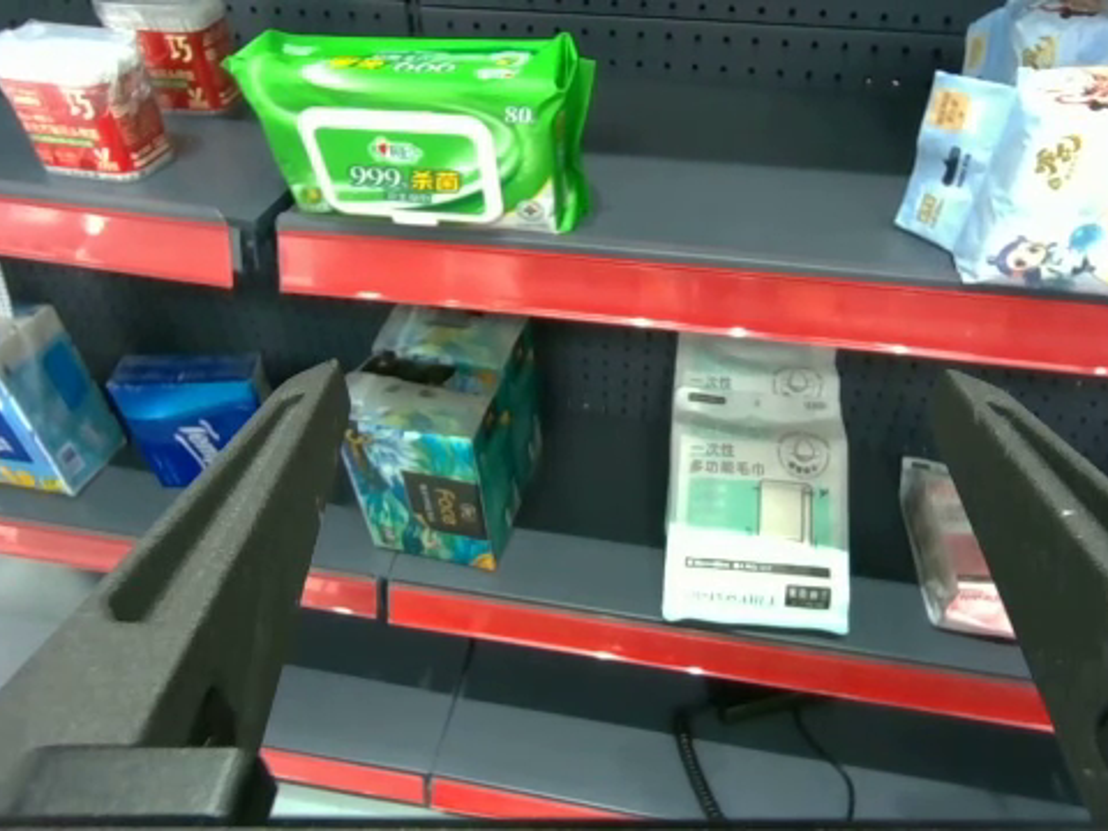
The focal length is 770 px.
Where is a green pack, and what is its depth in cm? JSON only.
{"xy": [421, 128], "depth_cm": 42.2}
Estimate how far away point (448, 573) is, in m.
0.74
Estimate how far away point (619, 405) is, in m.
0.92
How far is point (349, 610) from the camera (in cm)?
73.9
